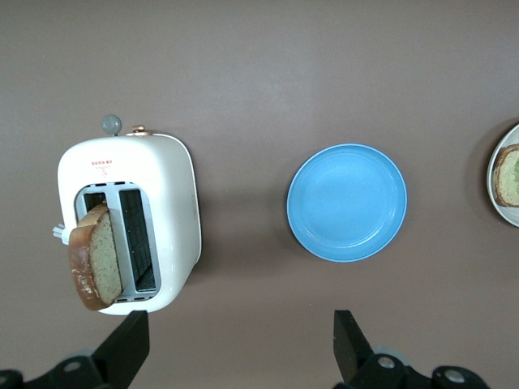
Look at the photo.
in this photo, which way does the blue plate located at column 346, row 203 have to slide to end up at the toaster: right or left? Answer: left
Which way must the blue plate located at column 346, row 203 move to reach the slice, left or right? Answer: left
To get the toaster to the slice, which way does it have to go in the frame: down or up? Answer: down
Moving the blue plate located at column 346, row 203 so it sits at the toaster: farther from the camera, or closer to the camera? Answer: closer
Okay, so there's the slice. Is the blue plate located at column 346, row 203 farther from the camera than that, or closer? Answer: farther
